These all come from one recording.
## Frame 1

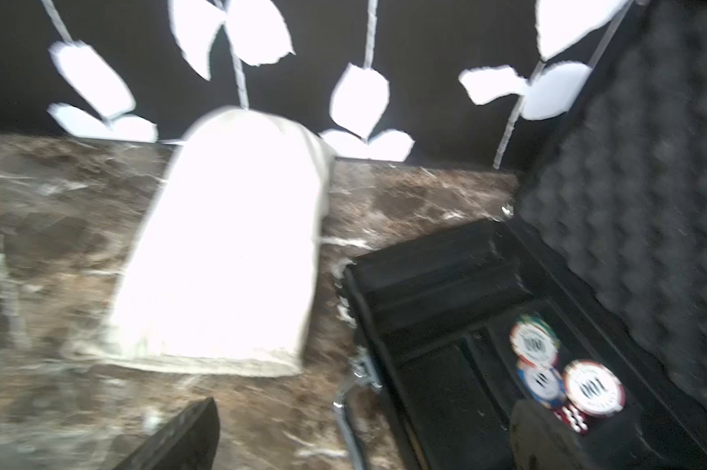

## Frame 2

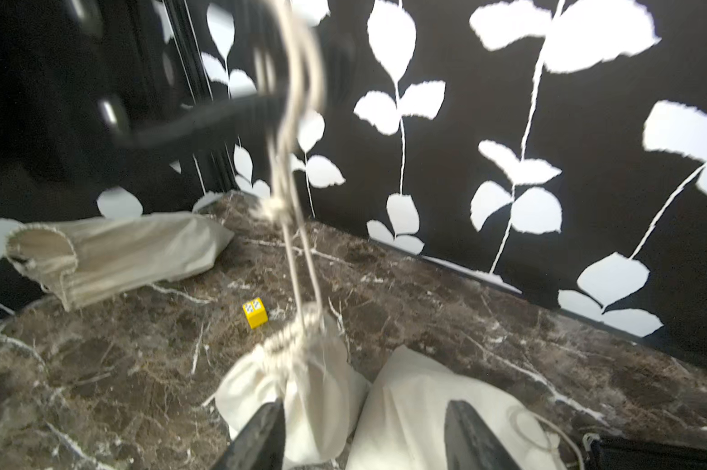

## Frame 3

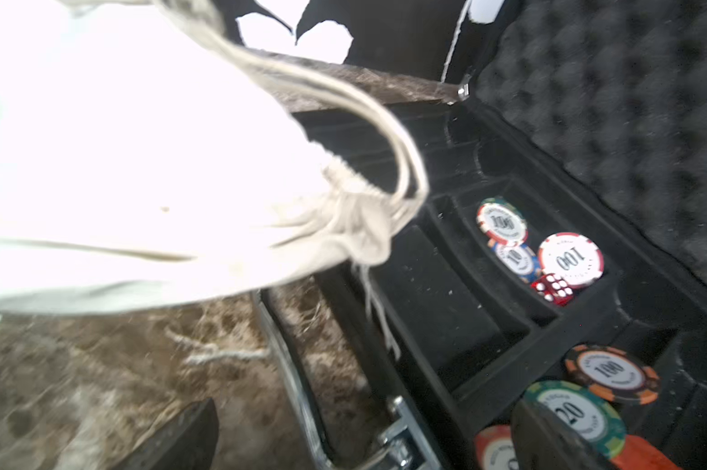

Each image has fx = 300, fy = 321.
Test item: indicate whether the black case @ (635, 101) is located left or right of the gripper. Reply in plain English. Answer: Right!
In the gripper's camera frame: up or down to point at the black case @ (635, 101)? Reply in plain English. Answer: Nudge it up.
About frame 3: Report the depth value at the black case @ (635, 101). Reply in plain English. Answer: Around 21.1cm.
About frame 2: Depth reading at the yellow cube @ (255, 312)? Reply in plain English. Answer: 49.3cm or so.
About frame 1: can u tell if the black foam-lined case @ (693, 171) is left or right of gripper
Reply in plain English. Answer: Right, no doubt.
